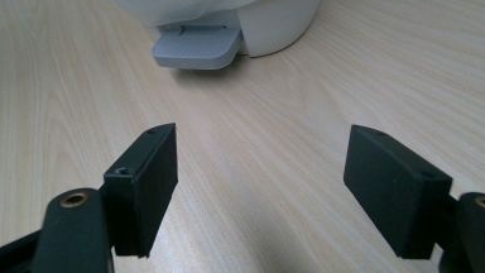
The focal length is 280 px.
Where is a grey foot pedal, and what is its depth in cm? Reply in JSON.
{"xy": [200, 48], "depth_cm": 20.2}
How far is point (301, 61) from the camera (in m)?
0.21
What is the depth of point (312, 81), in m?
0.20
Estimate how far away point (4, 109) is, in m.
0.26
